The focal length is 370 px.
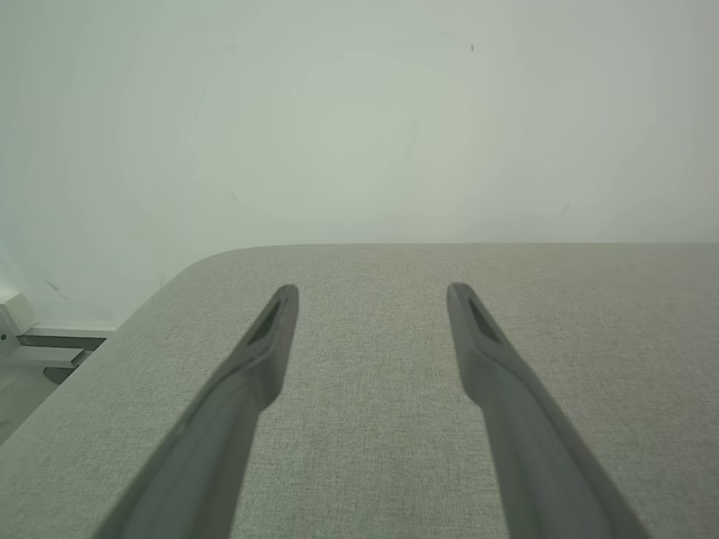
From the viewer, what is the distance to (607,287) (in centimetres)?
36.6

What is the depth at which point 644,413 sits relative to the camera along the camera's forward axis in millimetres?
231

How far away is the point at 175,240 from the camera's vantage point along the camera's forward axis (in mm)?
744

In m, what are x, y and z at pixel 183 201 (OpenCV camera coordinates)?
(-0.336, -0.130, 0.706)

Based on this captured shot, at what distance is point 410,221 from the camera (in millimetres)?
677

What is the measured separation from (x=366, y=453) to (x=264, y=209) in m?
0.552

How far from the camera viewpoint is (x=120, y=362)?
33.5 centimetres

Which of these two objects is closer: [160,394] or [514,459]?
[514,459]

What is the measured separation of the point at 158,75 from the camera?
0.615 meters

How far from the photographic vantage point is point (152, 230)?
29.12 inches

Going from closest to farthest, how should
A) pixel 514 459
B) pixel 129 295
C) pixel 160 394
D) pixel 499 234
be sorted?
pixel 514 459 < pixel 160 394 < pixel 499 234 < pixel 129 295

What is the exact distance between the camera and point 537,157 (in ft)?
1.991

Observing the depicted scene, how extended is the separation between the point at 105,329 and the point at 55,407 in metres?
0.677

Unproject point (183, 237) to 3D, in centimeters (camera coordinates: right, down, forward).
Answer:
(-35.4, -6.4, 73.9)

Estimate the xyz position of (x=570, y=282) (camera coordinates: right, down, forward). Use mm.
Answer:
(222, 14, 378)

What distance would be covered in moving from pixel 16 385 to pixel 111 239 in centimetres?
43.2

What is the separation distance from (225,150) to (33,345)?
70.2 cm

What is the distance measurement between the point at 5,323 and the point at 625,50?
52.23 inches

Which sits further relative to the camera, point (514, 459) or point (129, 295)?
point (129, 295)

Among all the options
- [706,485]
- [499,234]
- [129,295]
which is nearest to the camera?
[706,485]

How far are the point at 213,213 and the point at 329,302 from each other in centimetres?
44.1

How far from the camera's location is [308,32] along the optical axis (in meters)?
0.564
